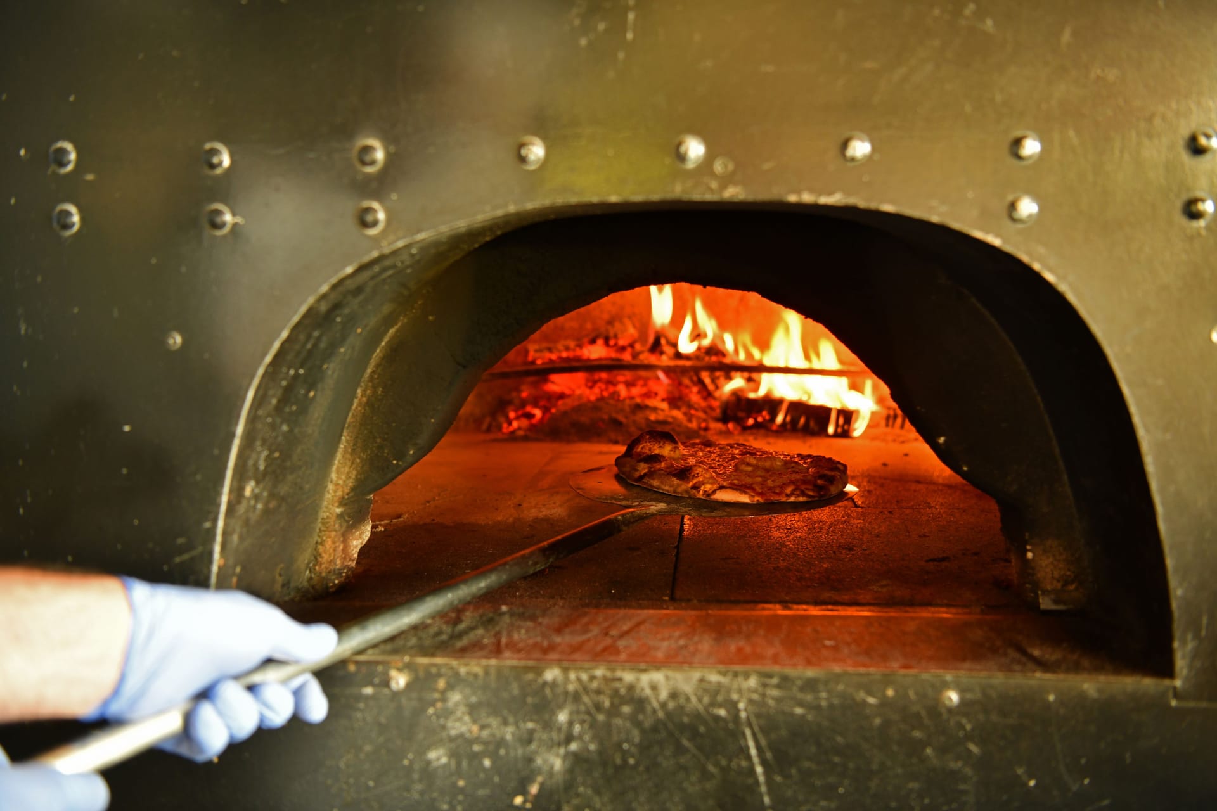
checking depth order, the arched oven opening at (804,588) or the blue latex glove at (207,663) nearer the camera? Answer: blue latex glove
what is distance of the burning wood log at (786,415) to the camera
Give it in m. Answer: 1.742
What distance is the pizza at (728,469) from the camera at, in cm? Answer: 124.9
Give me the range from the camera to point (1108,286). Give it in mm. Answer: 640
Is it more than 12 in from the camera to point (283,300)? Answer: Yes
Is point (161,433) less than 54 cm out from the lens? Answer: No
